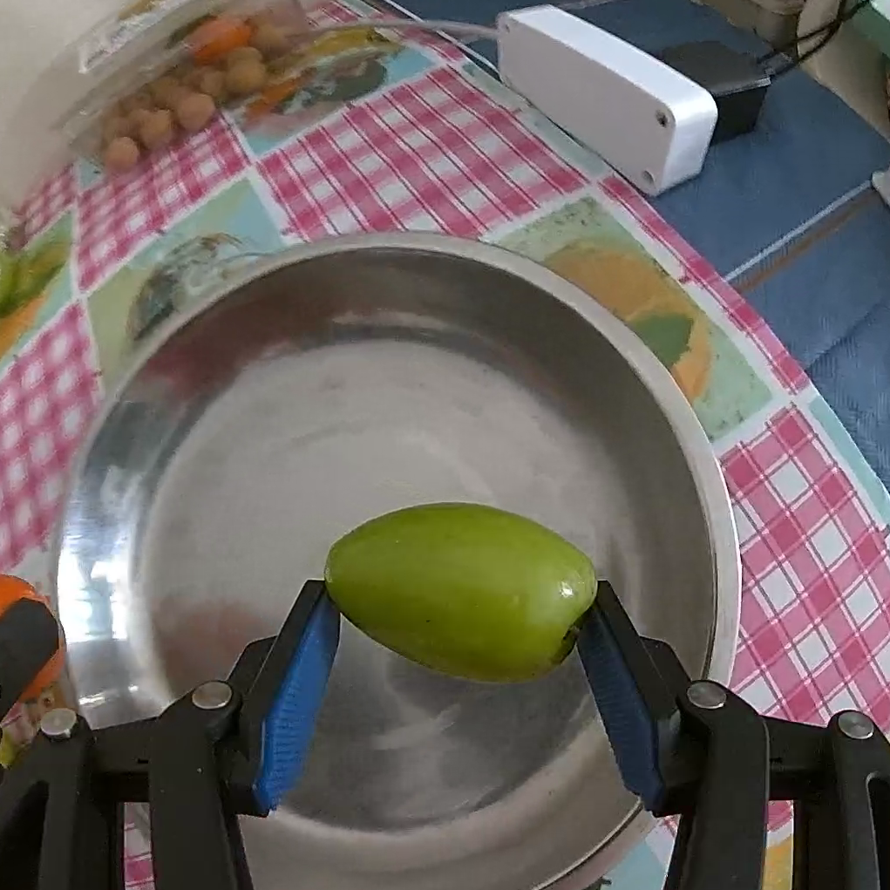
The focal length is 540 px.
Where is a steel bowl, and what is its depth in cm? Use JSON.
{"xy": [360, 378], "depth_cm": 19.2}
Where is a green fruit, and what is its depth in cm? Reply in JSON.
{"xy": [472, 590], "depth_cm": 9.6}
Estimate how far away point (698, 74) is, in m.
0.175
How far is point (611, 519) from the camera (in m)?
0.159
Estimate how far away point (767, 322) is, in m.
0.174
